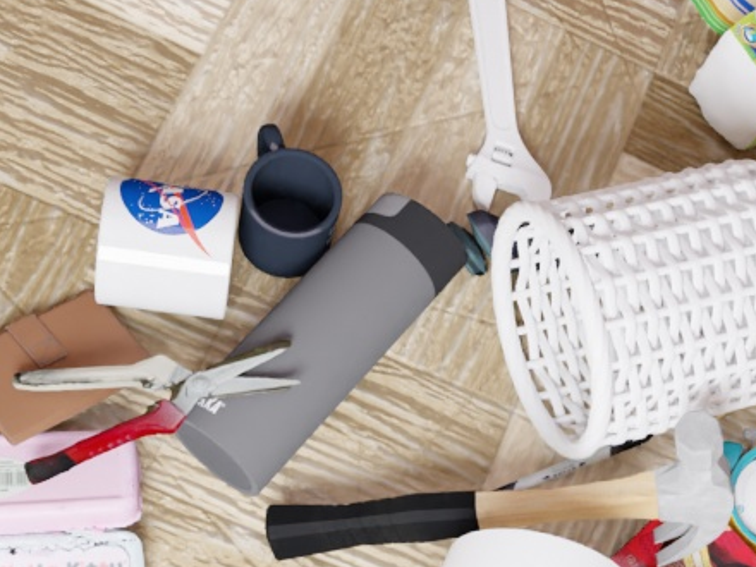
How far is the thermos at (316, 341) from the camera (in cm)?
114.9
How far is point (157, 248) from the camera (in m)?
1.100
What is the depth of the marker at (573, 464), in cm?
120.7
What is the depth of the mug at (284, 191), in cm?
117.4
